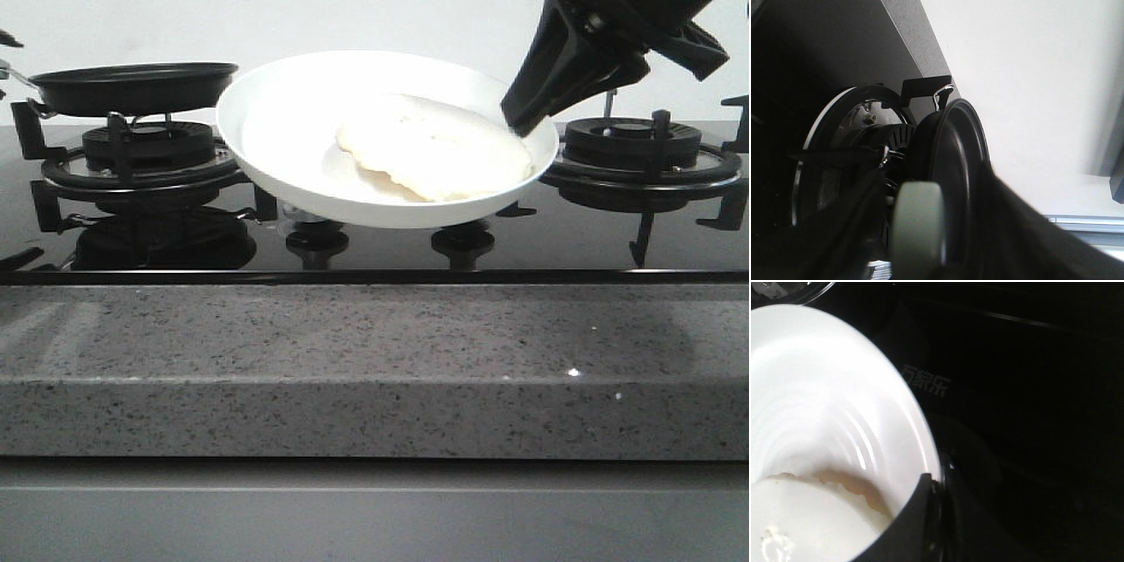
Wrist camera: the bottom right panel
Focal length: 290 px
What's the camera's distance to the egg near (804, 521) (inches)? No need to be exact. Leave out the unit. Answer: 5
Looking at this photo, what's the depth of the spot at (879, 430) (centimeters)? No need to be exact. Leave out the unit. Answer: 14
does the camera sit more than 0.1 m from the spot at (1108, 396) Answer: Yes.
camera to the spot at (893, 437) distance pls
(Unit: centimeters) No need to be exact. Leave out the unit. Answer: 14
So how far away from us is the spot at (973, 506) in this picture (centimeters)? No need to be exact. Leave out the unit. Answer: 8
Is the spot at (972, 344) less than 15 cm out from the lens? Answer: No.
